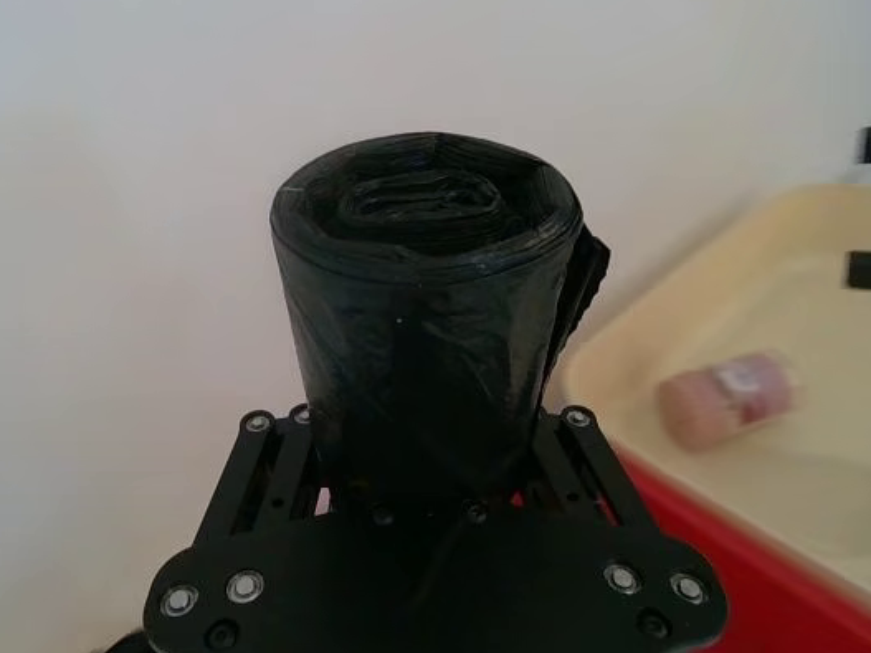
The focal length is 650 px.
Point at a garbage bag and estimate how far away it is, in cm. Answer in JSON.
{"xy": [418, 313], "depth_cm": 9.9}
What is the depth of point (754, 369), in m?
0.459
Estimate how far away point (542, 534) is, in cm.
11.5
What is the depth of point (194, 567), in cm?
11.0
